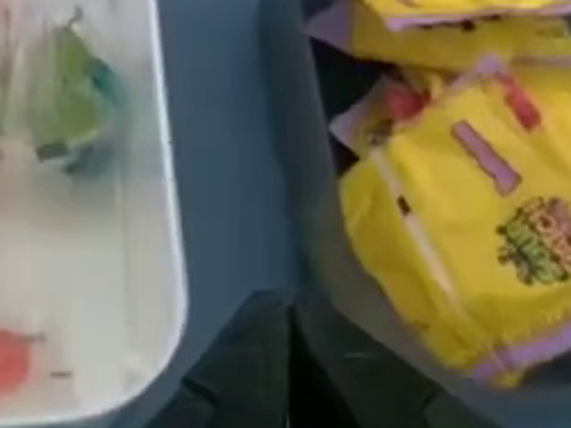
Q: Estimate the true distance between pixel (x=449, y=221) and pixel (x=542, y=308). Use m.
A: 0.033 m
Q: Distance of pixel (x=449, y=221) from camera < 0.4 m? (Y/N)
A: Y
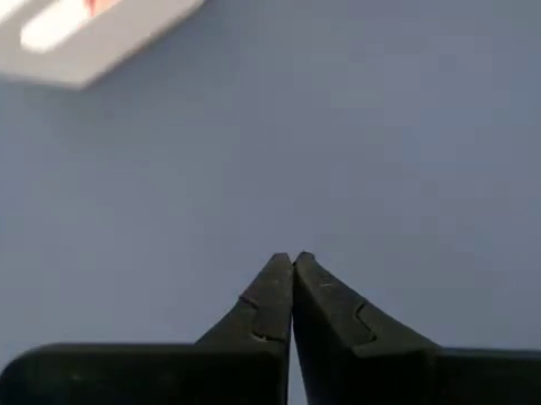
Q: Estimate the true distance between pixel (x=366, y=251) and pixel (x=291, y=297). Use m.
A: 0.125 m
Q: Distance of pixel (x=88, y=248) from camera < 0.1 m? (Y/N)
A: N
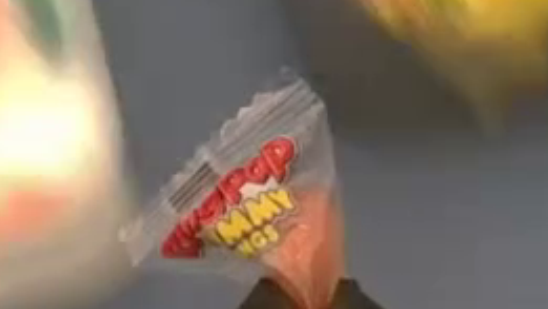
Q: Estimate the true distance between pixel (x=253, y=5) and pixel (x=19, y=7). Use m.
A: 0.083 m
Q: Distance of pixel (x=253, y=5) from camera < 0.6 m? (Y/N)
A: Y
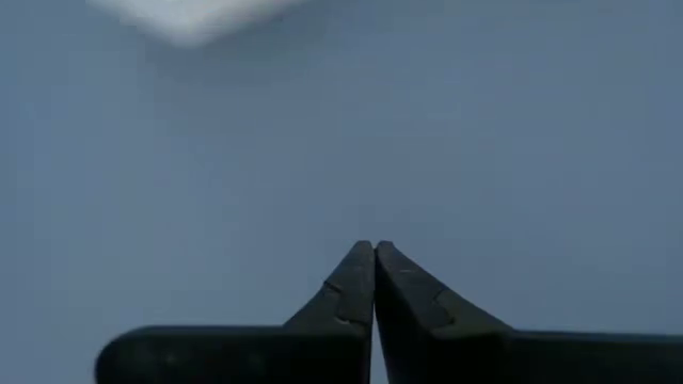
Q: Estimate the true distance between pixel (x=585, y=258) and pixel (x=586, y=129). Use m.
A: 0.059 m
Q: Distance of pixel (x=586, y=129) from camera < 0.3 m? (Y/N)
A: Y
